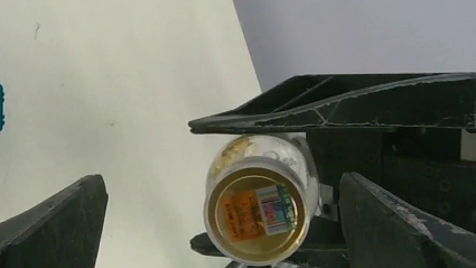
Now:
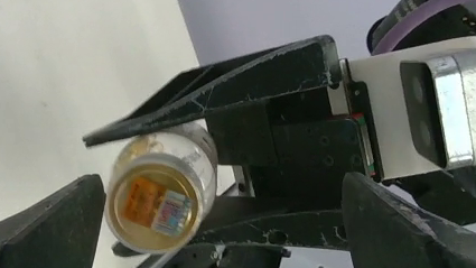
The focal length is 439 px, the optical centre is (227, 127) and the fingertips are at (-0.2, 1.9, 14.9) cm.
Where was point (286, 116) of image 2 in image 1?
[399, 147]
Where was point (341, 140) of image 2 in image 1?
[466, 190]
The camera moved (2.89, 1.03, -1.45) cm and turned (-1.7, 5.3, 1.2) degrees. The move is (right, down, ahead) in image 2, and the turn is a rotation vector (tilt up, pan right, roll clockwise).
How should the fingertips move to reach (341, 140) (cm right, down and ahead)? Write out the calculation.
Match in image 1: (466, 190)
Lens distortion: small
With the camera's turn undone = (466, 190) rotated by (1.7, -5.3, -1.2) degrees = (416, 170)
Shift in x = 416 - 341 = 75 px
Pixels from centre = 416 - 227 = 189 px
Depth = (focal length · move right - pixels from centre · move ahead) / shift = (439 · 2.89 - 189 · (-1.45)) / 75 = (1268.71 - (-274.05)) / 75 = 1542.76 / 75 = 20.6 cm
Right of the camera = (x - centre x) · depth / focal length = (341 - 227) · 20.6 / 439 = 5.3 cm
Down from the camera = (y - centre y) · depth / focal length = (140 - 127) · 20.6 / 439 = 0.6 cm
Offset = (right, down, depth) - fingertips = (5.3, 0.6, 20.6) - (-0.2, 1.9, 14.9) = (5.5, -1.3, 5.7) cm
Would the fingertips close on that exact spot? no
